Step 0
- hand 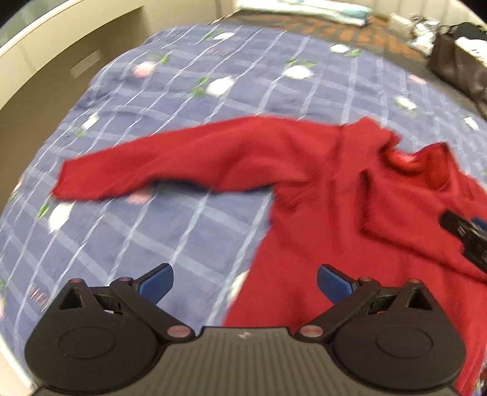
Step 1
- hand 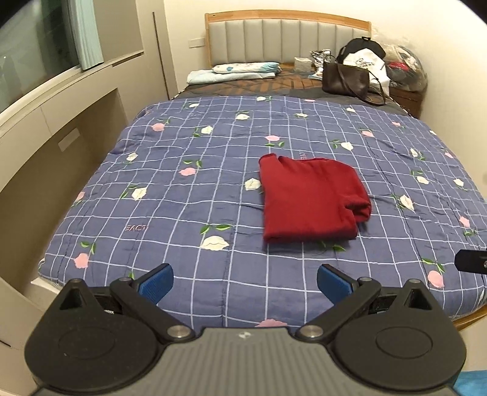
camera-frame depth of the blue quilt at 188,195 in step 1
22 inches.

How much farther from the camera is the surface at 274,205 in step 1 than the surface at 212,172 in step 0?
8 inches.

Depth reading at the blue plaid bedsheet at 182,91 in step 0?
15 inches.

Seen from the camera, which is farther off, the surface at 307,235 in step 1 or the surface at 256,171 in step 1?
The surface at 256,171 in step 1.

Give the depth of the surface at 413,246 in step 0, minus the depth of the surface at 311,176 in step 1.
-12 inches.

